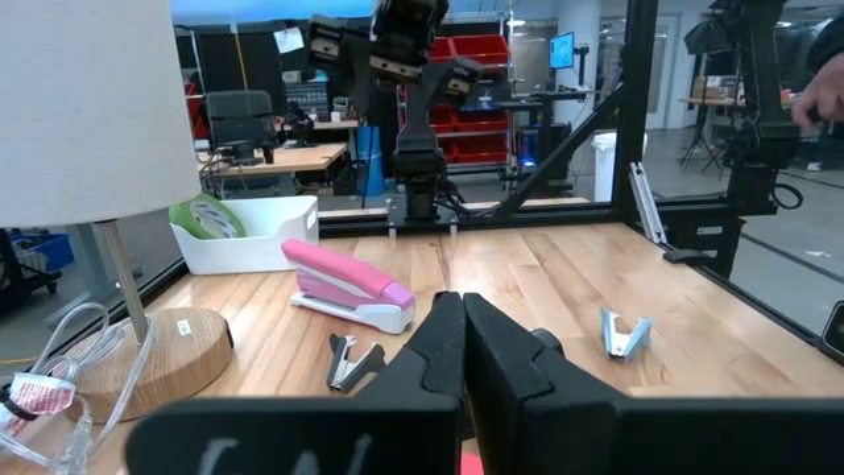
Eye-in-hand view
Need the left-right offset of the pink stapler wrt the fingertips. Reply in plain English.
It comes to 3.7 inches to the left.
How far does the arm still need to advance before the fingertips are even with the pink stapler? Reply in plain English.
Around 13.0 inches to go.
